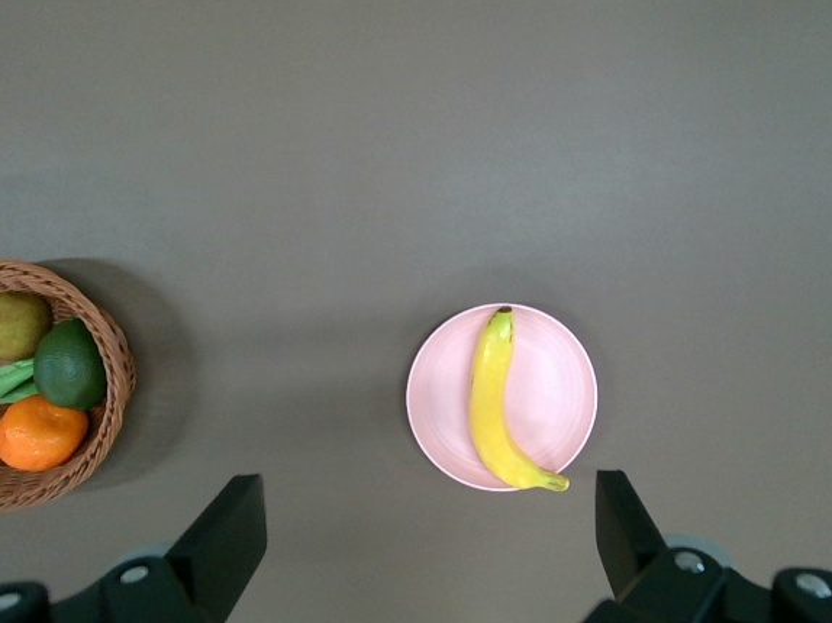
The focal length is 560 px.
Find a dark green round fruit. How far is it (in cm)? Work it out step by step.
Position in the image: (68, 362)
Edge pixels: (51, 329), (83, 409)
Apparent size = sqrt((83 - 51)^2 + (409 - 329)^2) = 86 px
True size: about 8.2 cm
Depth = focal length * true size / apparent size = 560 * 8.2 / 86 = 53.4 cm
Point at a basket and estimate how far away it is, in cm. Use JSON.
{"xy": [23, 488], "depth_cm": 53.9}
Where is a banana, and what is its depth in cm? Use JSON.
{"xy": [503, 457], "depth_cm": 56.4}
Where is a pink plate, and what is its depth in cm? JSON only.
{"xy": [552, 380], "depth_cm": 59.2}
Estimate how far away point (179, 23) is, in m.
0.580
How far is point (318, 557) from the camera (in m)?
0.612
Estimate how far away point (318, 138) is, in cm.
58.6
